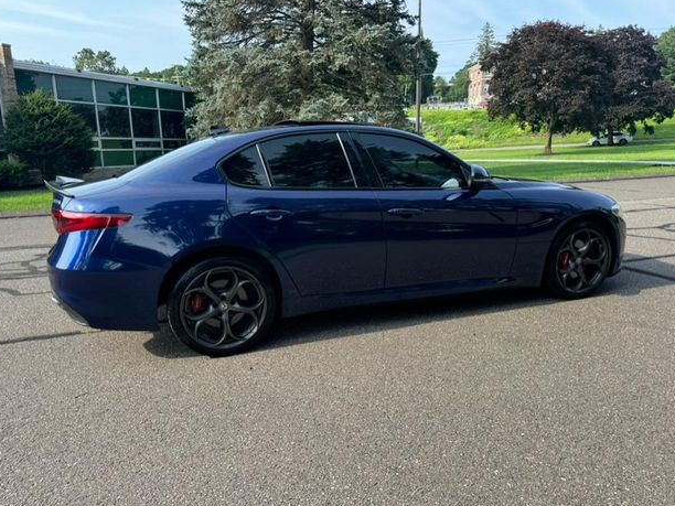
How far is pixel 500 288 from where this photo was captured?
4.77m

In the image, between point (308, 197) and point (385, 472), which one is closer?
point (385, 472)

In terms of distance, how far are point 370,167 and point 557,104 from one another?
34148mm

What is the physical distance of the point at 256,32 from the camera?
23.3m

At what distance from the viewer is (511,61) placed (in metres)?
36.6

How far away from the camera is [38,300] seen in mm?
5464

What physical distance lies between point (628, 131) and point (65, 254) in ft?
186

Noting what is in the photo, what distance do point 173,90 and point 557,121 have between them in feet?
80.1

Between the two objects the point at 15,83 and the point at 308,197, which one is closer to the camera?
the point at 308,197

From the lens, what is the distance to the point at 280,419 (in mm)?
3003

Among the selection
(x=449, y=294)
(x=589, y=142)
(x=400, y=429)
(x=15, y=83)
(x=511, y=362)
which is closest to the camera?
(x=400, y=429)

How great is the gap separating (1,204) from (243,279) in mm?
12606

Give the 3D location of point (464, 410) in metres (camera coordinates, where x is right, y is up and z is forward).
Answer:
(0.72, -0.89, 3.05)

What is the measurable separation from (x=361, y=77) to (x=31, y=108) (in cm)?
1230

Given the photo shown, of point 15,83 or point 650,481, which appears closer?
point 650,481

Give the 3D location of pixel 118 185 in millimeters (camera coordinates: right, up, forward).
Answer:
(-1534, 471, 3799)

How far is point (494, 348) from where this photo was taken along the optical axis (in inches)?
154

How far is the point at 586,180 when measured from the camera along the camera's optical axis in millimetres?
16237

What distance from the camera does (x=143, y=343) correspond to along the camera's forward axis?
4195 millimetres

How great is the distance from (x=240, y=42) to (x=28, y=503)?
2392 cm

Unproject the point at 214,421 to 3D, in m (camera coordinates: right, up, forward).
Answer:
(-0.68, -0.93, 3.00)

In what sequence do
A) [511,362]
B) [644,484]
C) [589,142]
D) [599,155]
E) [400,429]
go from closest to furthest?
1. [644,484]
2. [400,429]
3. [511,362]
4. [599,155]
5. [589,142]

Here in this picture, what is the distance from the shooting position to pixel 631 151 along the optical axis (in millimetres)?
33820
